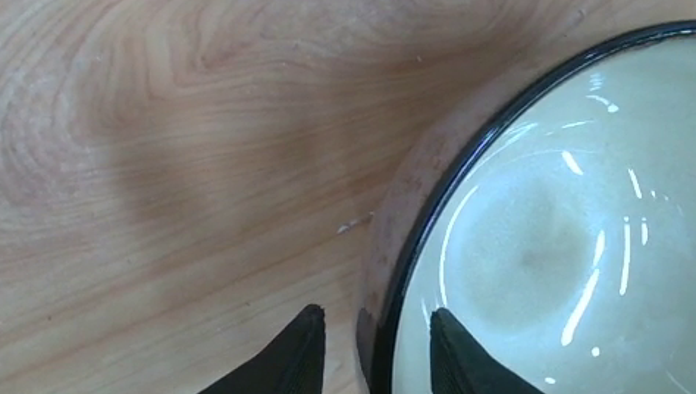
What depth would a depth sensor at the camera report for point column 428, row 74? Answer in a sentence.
The depth is 17.1cm.
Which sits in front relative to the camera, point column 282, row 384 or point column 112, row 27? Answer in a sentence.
Point column 282, row 384 is the nearer one.
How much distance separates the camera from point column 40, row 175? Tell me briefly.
Roughly 15.1cm from the viewpoint.
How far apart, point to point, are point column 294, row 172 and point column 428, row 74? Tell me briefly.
Roughly 4.4cm.
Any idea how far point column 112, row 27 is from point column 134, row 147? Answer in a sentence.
It comes to 2.8cm.
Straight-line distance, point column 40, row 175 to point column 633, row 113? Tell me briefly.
approx 14.3cm
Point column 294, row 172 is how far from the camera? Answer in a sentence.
That's 16.8cm.
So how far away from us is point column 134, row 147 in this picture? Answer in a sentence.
It's about 15.5cm away.
